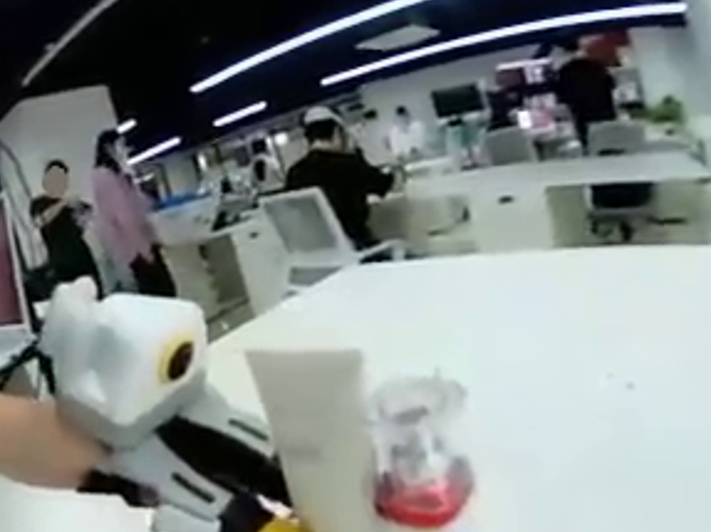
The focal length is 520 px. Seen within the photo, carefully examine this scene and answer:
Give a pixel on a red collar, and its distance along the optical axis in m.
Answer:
(417, 488), 0.193 m

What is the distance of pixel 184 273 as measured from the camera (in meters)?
3.684

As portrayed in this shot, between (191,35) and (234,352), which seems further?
(191,35)

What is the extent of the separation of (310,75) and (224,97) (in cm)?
96.4

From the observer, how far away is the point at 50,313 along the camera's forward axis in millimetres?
216

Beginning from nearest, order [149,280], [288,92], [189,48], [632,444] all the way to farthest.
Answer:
[632,444], [149,280], [189,48], [288,92]

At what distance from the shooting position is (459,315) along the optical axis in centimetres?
78.5

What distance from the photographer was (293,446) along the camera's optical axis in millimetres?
224

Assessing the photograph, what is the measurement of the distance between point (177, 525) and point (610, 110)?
4.290 m

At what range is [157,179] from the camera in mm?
5024

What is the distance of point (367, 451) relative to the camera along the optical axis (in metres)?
0.210

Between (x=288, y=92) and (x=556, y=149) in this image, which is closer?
(x=556, y=149)

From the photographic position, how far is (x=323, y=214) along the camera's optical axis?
226.0 cm

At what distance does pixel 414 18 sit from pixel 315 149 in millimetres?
3755

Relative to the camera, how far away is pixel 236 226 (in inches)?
130.02

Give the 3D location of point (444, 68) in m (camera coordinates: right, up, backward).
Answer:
(1.077, 2.204, -5.459)

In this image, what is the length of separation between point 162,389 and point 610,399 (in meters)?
0.420

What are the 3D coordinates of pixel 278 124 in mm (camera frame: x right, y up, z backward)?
(-749, 1510, -5349)
